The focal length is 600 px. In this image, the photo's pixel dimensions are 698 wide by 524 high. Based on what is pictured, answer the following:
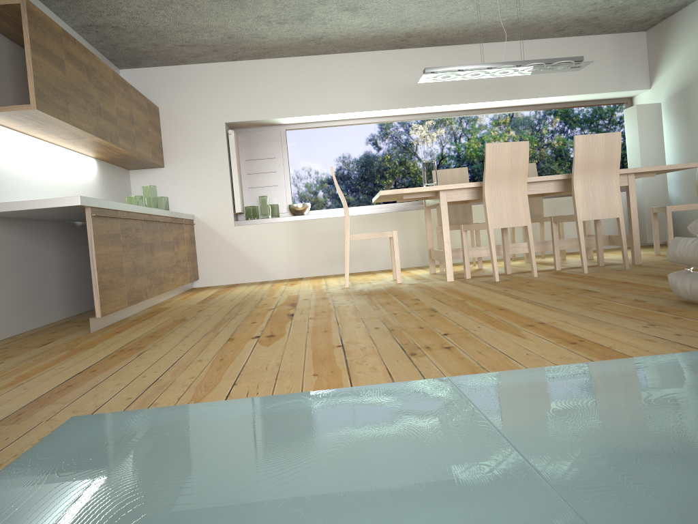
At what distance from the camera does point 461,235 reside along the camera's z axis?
4.88 metres

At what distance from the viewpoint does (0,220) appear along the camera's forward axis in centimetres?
377

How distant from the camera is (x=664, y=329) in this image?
2.22 meters

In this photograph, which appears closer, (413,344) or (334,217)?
(413,344)

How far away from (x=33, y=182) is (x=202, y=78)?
9.27ft

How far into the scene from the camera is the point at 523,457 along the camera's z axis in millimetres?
1167

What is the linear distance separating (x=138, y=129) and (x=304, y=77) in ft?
6.40

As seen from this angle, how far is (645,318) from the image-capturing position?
2470 mm

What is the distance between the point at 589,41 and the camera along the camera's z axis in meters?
6.91

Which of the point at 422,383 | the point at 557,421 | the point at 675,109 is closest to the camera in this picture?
the point at 557,421

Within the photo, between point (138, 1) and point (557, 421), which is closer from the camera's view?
point (557, 421)

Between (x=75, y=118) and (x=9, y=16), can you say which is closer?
(x=9, y=16)

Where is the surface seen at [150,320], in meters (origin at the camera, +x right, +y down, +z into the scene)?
(-1.31, 0.50, 3.98)

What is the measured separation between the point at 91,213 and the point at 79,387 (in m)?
1.71

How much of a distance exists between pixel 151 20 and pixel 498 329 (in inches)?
169

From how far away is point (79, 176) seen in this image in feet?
16.9

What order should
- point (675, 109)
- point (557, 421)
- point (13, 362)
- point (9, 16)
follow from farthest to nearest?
point (675, 109), point (9, 16), point (13, 362), point (557, 421)

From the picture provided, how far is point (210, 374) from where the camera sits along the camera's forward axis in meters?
2.15

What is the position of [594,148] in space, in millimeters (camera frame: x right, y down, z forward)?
(1800, -700, 4438)

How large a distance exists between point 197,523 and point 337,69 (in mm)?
6214

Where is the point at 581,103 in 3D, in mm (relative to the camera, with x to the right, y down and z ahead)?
(2812, -1700, 7319)

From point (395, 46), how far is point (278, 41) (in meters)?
1.35

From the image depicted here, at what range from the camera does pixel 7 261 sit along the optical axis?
382 cm
